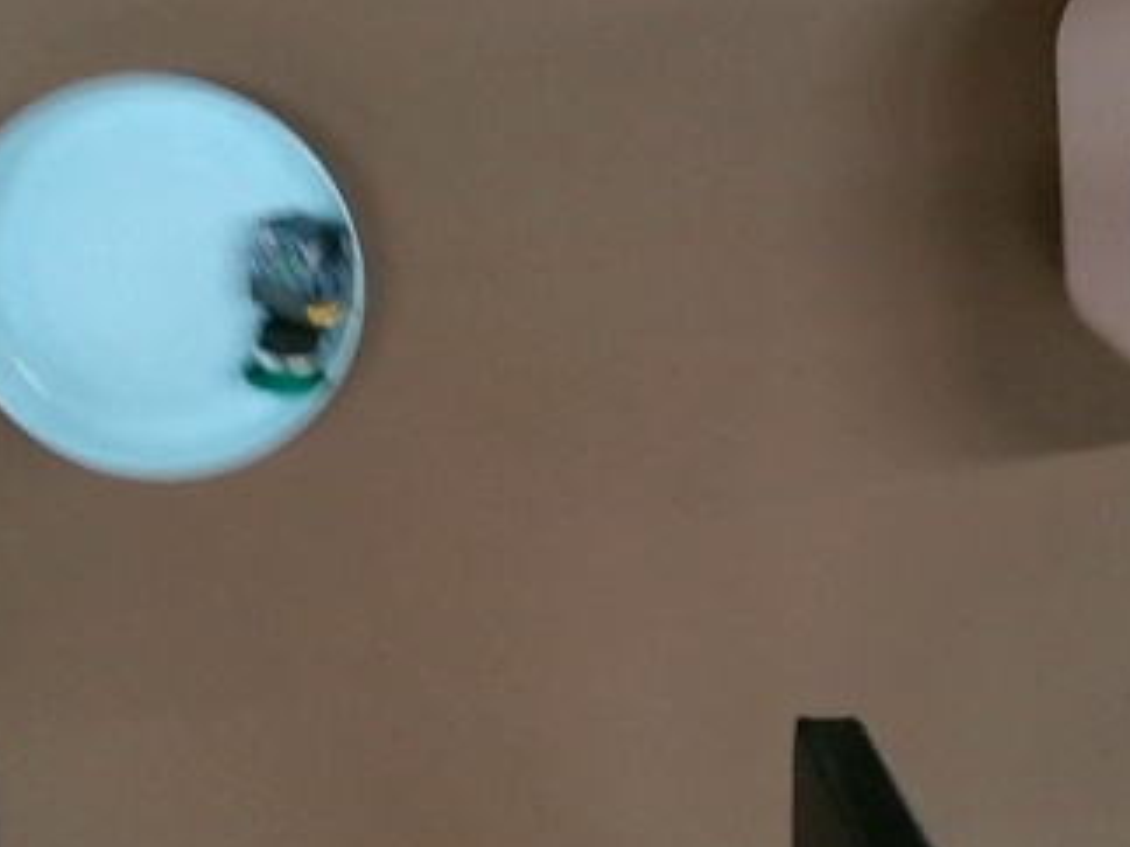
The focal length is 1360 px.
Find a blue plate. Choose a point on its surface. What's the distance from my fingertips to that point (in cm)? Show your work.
Where the fingertips would meet: pixel (401, 745), depth ~ 16.4 cm
Blue plate: pixel (145, 274), depth ~ 62.6 cm
Ahead = object depth - fingertip depth = 62.6 - 16.4 = 46.2 cm
Right of the fingertips ~ -14.7 cm
Down from the fingertips ~ -4.3 cm
Straight-line distance = sqrt(ahead**2 + right**2 + down**2) = sqrt(46.2**2 + (-14.7)**2 + (-4.3)**2) = 48.7 cm
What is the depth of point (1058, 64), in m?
0.641
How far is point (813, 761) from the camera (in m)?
0.142
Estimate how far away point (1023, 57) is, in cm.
63.8
